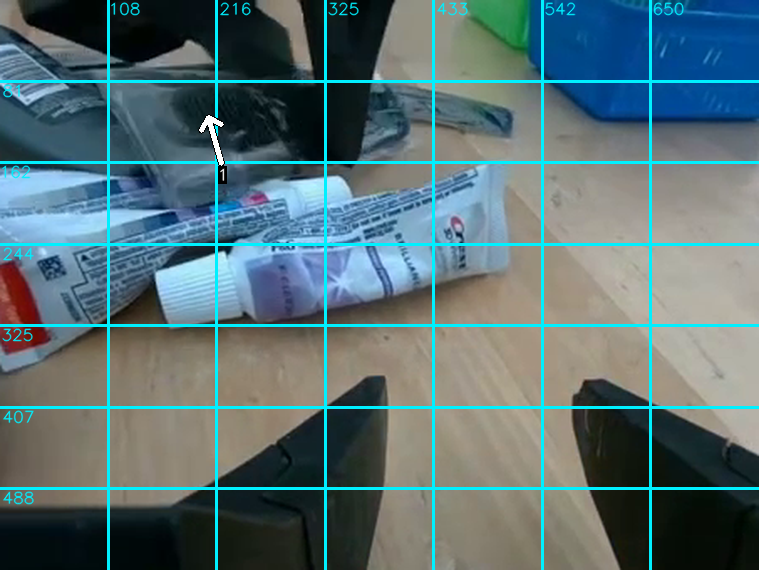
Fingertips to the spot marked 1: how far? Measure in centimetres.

11.9

